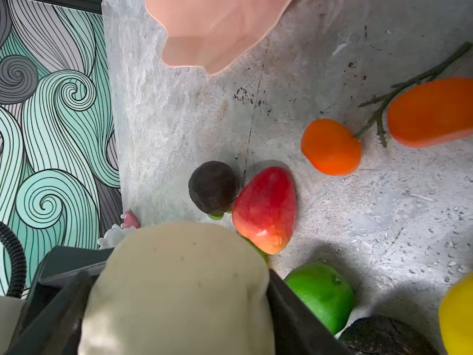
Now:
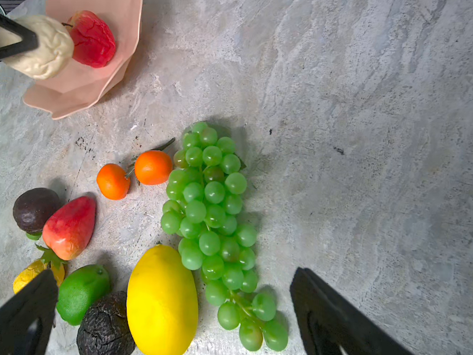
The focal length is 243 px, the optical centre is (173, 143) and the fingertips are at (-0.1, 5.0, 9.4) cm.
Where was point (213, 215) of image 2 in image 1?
out of view
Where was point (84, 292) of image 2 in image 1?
[324, 310]
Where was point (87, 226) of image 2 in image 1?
[291, 210]
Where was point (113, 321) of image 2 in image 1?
out of view
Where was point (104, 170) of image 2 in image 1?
[315, 132]
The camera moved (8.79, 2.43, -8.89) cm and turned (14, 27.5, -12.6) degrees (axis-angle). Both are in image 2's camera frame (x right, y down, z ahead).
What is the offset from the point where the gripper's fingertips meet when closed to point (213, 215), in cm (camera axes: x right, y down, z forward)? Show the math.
In image 1: out of view, so can't triangulate
Estimated depth ≈ 20.4 cm
Right of the camera ≈ 3.4 cm
Down from the camera ≈ 5.6 cm
From the fingertips = (right, down, depth) − fingertips = (3.4, 5.6, 20.4) − (-0.1, 5.0, 9.4) = (3.5, 0.6, 11.0) cm
Between the fingers? no
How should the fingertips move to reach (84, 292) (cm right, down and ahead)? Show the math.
In image 1: (324, 310)
Lens distortion: small
With the camera's turn undone = (324, 310) rotated by (-14, -27.5, 12.6) degrees = (161, 403)
Disparity in y = 403 − 292 = 111 px
Pixels from centre = 403 − 143 = 260 px
Depth = (focal length × move down − pixels from centre × move ahead) ÷ disparity = (243 × 2.43 − 260 × (-8.89)) ÷ 111 = (590.49 − (-2311.4)) ÷ 111 = 2901.89 ÷ 111 = 26.1 cm
Right of the camera ≈ -9.6 cm
Down from the camera ≈ 14.9 cm
From the fingertips = (right, down, depth) − fingertips = (-9.6, 14.9, 26.1) − (-0.1, 5.0, 9.4) = (-9.5, 9.9, 16.7) cm
Between the fingers? no
